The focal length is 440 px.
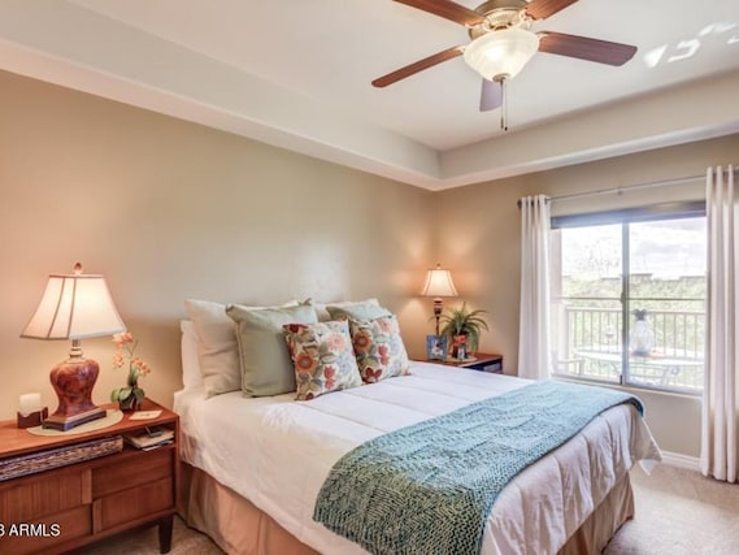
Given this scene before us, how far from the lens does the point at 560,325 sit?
3799 millimetres

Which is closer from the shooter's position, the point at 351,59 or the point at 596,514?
the point at 596,514

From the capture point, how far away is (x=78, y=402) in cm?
200

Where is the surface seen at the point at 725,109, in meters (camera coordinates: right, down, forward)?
(2.22, -1.04, 2.66)

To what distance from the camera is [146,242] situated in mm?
2584

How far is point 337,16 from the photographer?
2119mm

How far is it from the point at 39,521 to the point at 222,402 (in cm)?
81

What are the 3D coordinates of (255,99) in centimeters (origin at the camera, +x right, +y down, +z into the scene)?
(-71, -110, 273)

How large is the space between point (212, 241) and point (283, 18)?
1.39 meters

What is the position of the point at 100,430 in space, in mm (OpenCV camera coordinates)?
(-1150, 656, 1906)

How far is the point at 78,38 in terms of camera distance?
2.07 metres

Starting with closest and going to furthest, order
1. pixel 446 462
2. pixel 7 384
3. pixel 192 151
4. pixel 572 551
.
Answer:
pixel 446 462
pixel 572 551
pixel 7 384
pixel 192 151

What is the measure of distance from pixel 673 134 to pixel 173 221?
3310mm

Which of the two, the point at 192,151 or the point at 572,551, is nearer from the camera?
the point at 572,551

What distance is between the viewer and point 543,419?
1.87m

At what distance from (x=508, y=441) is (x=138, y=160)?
2445 millimetres

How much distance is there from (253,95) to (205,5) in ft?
2.25

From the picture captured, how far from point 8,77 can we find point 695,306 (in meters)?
4.39

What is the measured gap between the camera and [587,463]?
1.73 meters

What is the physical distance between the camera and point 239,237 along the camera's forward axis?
301 cm

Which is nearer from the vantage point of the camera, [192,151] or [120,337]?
[120,337]

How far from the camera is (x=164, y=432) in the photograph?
7.00 ft

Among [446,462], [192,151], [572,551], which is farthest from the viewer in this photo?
[192,151]
